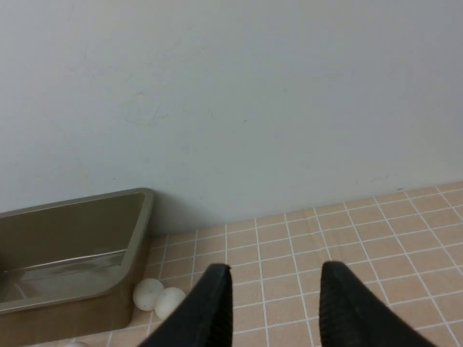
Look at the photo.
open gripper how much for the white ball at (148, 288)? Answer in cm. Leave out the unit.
3.1

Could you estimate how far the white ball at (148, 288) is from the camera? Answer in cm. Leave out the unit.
53.8

